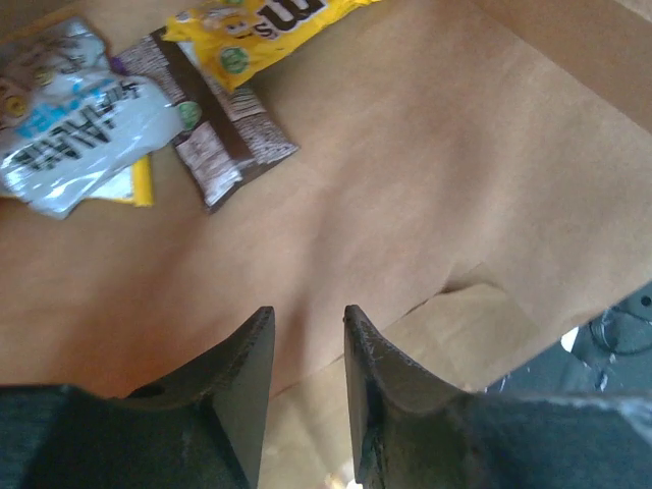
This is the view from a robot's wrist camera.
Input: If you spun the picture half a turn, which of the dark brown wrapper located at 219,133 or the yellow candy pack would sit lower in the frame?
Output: the yellow candy pack
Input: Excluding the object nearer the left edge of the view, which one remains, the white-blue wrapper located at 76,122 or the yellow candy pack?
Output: the yellow candy pack
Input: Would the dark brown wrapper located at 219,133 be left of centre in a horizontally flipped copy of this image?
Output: no
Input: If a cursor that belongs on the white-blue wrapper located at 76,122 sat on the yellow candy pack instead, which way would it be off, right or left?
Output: right
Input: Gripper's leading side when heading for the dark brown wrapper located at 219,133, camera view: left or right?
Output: left
